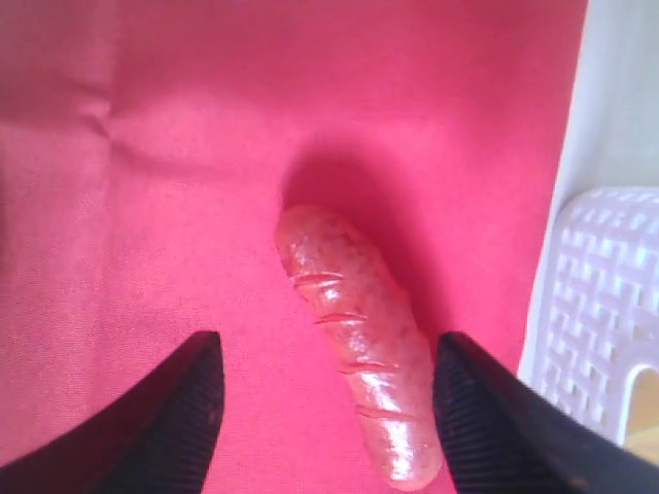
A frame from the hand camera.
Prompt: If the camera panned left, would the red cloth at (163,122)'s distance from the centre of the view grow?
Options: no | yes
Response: no

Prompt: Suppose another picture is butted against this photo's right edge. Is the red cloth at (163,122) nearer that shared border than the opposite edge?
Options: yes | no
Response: no

